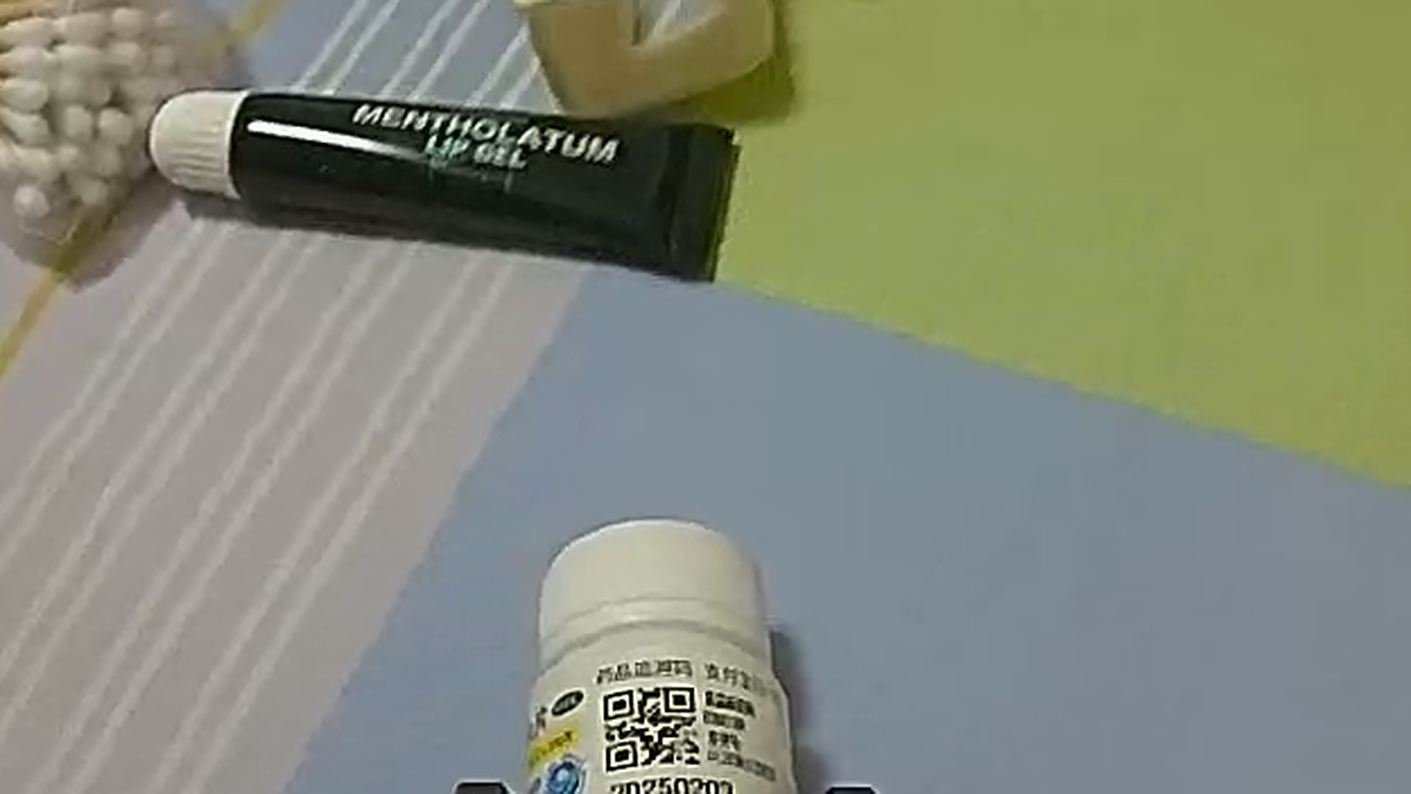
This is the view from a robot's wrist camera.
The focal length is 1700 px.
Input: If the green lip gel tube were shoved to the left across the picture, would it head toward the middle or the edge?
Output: the edge
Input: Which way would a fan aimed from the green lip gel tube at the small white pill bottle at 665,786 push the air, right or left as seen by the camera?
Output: right
